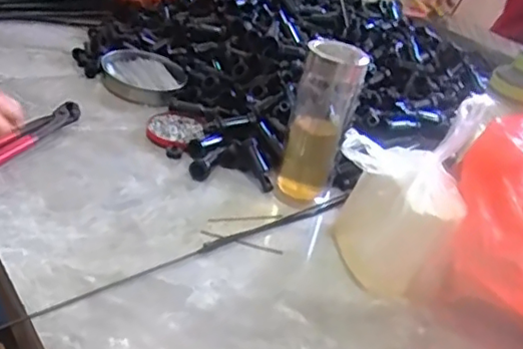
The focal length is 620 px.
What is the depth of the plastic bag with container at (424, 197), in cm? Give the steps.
Edges: (470, 96), (415, 299)
Actual size ≈ 19.8 cm
Apparent size = √((470 − 415)² + (299 − 96)²) = 210 px
Distance = focal length × actual size / apparent size = 620 × 19.8 / 210 = 58.5 cm
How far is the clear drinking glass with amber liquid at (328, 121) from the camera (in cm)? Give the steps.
Edges: (342, 42), (299, 203)
Actual size ≈ 18.2 cm
Apparent size = √((342 − 299)² + (203 − 42)²) = 167 px
Distance = focal length × actual size / apparent size = 620 × 18.2 / 167 = 67.6 cm
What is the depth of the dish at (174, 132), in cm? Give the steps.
Edges: (147, 120), (201, 135)
Actual size ≈ 7.1 cm
Apparent size = √((201 − 147)² + (135 − 120)²) = 56 px
Distance = focal length × actual size / apparent size = 620 × 7.1 / 56 = 78.6 cm
